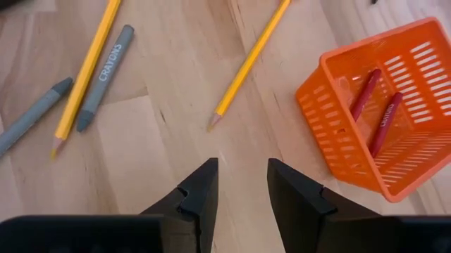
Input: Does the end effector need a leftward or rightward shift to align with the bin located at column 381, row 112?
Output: Right.
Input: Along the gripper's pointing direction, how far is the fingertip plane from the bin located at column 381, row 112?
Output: 137 millimetres.
